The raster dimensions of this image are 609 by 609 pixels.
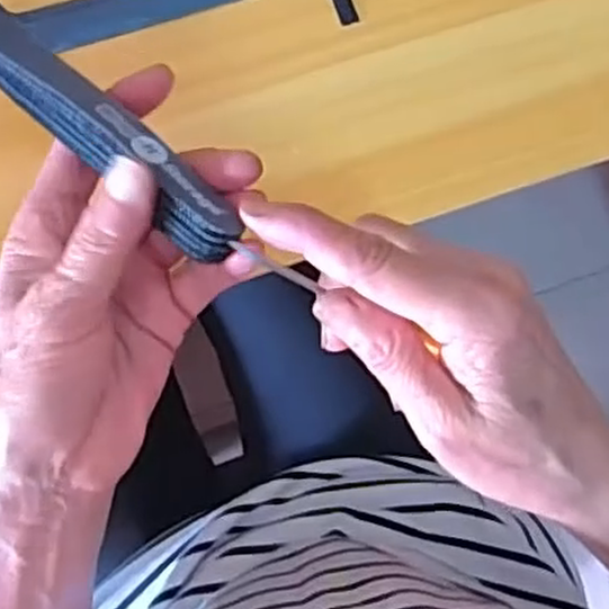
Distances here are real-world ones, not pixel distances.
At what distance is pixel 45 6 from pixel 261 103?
0.422 feet

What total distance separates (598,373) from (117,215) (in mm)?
793

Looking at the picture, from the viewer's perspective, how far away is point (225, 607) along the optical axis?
376 mm

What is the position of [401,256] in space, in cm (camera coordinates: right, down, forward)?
(2.9, -1.5, 25.4)

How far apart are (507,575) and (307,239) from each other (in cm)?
26.2

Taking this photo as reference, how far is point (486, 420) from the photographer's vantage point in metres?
0.26

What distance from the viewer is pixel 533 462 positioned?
0.27 m

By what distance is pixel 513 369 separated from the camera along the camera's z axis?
25.7 cm

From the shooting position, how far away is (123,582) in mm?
468

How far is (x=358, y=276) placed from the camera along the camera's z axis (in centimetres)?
25.2

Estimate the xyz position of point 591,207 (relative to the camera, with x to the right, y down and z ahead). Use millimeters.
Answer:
(316, -109, 926)

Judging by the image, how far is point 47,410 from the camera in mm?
256

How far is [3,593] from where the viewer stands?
278 millimetres

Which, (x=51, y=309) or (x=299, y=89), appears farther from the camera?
(x=299, y=89)

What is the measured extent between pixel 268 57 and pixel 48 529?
0.27 meters

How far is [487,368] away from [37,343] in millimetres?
136

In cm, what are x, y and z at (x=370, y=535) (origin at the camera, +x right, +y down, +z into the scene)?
(3.3, 11.6, 44.0)

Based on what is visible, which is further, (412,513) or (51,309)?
(412,513)

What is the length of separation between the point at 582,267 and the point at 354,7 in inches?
22.80

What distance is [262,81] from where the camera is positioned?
433 mm
